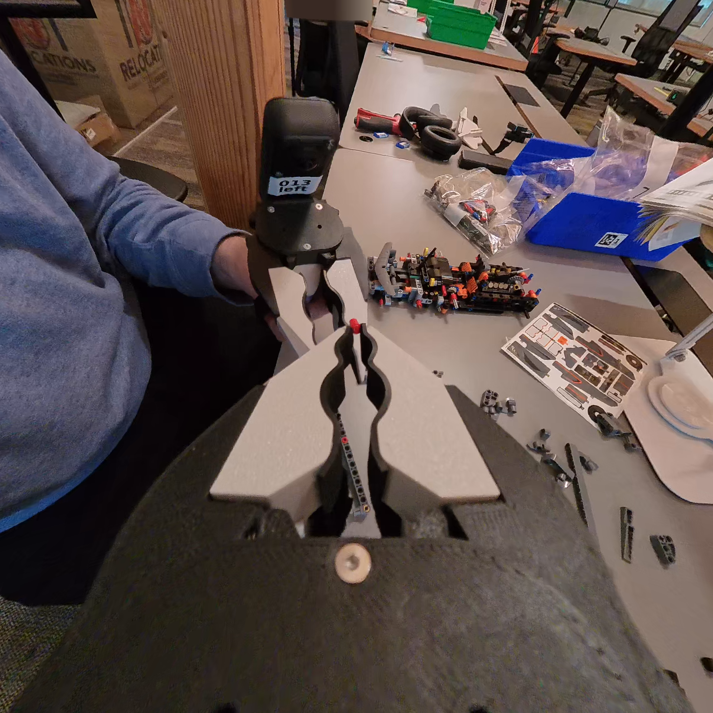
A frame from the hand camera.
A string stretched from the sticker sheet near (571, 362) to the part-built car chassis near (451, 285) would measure 7.5 inches.
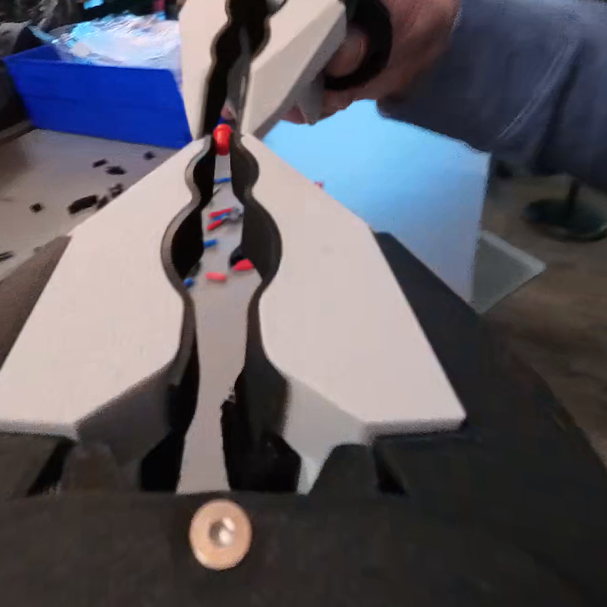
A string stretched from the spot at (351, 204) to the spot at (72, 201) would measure 10.6 inches.
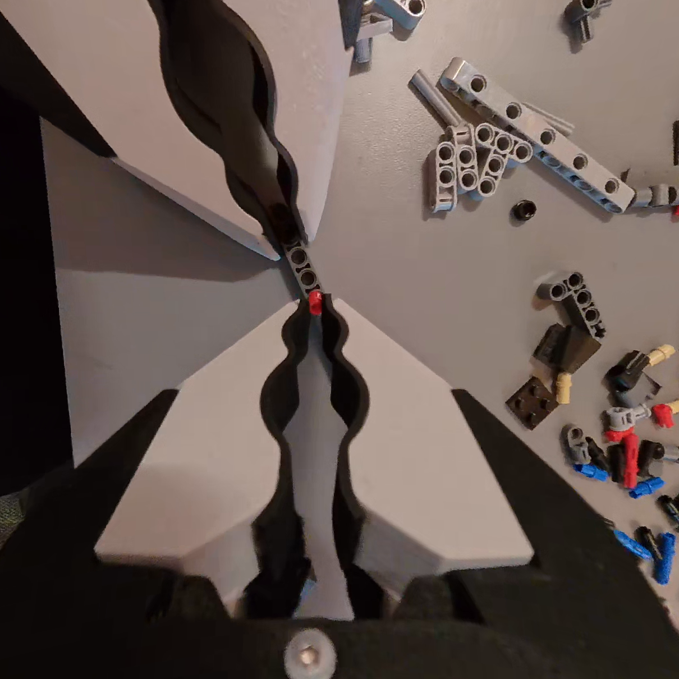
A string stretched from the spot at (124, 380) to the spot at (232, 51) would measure 4.7 inches.
